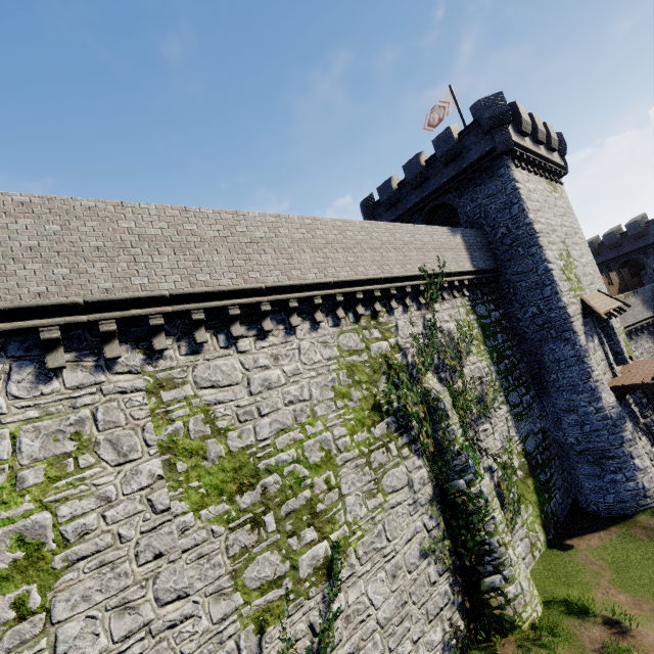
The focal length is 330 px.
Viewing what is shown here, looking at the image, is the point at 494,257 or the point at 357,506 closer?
the point at 357,506

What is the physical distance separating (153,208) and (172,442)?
19.5 ft

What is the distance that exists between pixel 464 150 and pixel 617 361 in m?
16.6

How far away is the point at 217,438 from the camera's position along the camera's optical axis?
27.4ft

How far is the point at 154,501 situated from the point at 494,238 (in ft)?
68.2

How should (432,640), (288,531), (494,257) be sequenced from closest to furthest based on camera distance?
(288,531), (432,640), (494,257)

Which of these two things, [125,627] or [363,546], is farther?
[363,546]

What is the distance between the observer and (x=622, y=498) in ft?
51.9

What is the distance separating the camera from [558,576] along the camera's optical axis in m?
13.8

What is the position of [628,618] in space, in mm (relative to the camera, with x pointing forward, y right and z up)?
(10414, 9617, -9291)

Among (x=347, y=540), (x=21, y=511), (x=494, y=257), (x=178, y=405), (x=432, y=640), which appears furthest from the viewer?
(x=494, y=257)

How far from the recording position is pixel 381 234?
13.9m

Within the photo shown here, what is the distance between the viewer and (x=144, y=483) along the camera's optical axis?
7.22 metres

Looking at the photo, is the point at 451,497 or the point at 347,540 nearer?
the point at 347,540

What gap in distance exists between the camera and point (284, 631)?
298 inches

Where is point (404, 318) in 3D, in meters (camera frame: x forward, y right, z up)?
(14.05, 3.31, 0.37)

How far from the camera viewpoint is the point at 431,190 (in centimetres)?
2177

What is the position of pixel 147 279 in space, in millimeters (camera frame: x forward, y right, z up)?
(7969, -4370, 1158)

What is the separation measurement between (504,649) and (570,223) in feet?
79.3

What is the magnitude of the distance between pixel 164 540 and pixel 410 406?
8541 millimetres

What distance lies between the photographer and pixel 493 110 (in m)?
18.1

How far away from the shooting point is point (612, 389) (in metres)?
17.3

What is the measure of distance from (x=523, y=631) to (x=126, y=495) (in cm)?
1345
